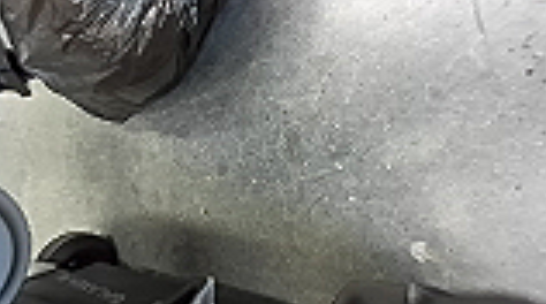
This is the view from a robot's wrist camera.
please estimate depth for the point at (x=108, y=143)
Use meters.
0.617
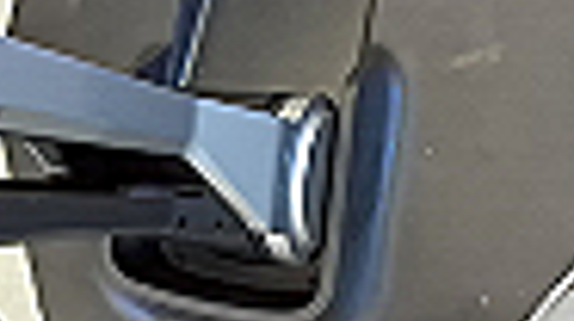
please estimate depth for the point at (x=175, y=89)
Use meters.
0.536
